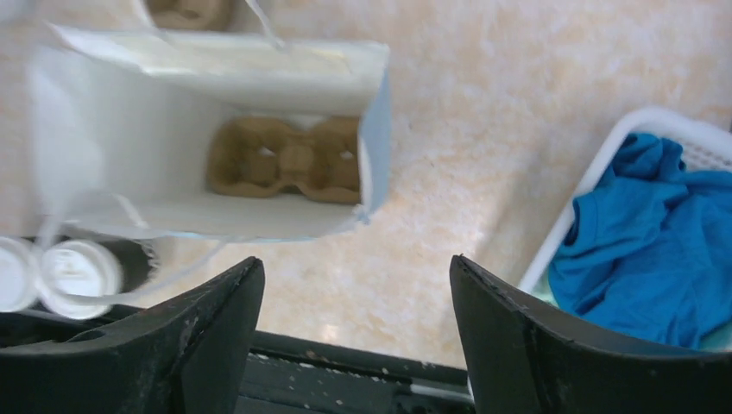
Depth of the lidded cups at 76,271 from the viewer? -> The camera is 16.0 in from the lidded cups at 76,271.
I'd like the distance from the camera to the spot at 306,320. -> 20.0 in from the camera.
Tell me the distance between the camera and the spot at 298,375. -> 20.2 in, roughly.
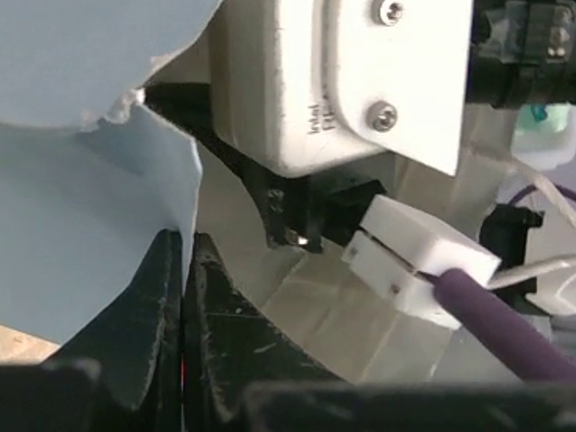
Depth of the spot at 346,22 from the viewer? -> The camera is 4.6 in from the spot at 346,22.
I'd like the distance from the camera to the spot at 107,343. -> 3.3 in from the camera.
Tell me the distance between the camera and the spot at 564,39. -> 7.4 in, roughly.
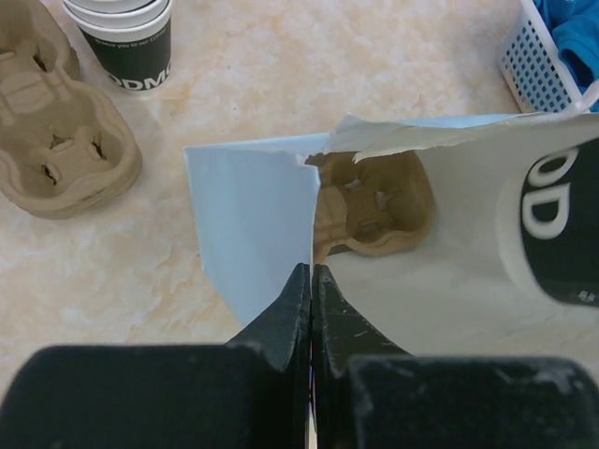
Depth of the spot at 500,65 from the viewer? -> The camera is 21.3 in from the spot at 500,65.
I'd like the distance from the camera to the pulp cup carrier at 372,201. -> 12.5 in from the camera.
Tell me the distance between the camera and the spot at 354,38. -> 20.3 in, roughly.
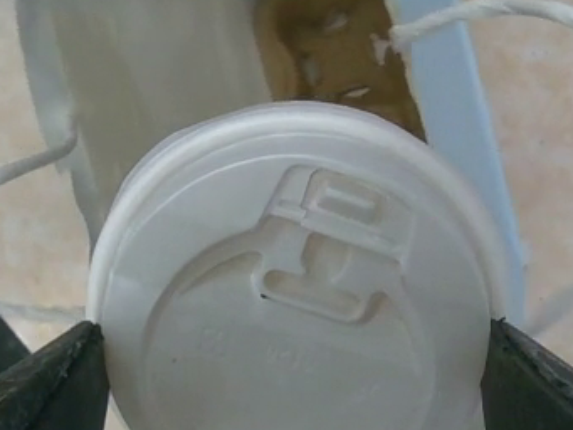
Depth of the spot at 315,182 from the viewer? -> The camera is 5.4 in from the spot at 315,182.
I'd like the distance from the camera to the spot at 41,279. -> 19.1 in from the camera.
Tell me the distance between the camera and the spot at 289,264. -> 5.5 in, roughly.
